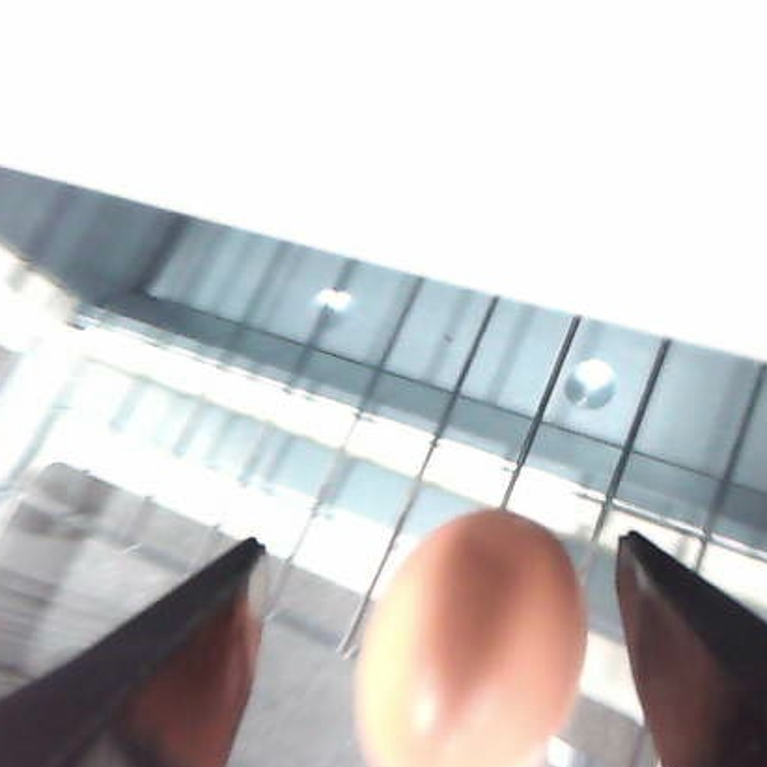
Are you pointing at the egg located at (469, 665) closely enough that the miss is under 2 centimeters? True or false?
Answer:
False
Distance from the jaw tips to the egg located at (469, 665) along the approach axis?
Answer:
1.3 centimeters
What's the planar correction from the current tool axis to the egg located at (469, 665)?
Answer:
Right: 0.4 centimeters, down: 3.0 centimeters
